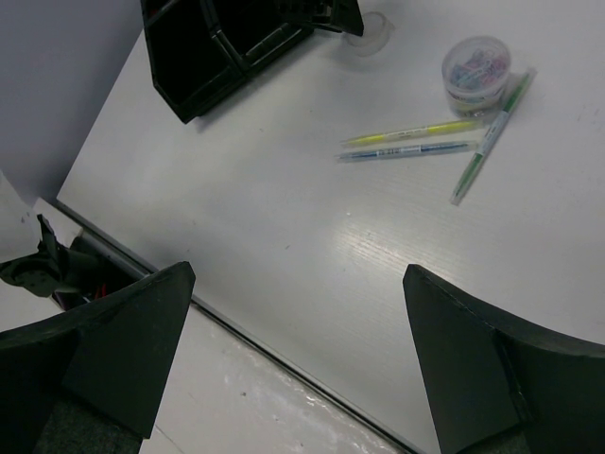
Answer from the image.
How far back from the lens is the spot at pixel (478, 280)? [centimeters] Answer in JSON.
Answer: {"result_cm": 33.0}
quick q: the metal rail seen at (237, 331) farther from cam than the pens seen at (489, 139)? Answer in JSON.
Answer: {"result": true}
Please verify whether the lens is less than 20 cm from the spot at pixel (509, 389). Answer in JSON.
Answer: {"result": true}
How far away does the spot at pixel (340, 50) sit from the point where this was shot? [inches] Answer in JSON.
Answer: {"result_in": 19.0}
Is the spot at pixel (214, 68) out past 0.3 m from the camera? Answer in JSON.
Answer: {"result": true}
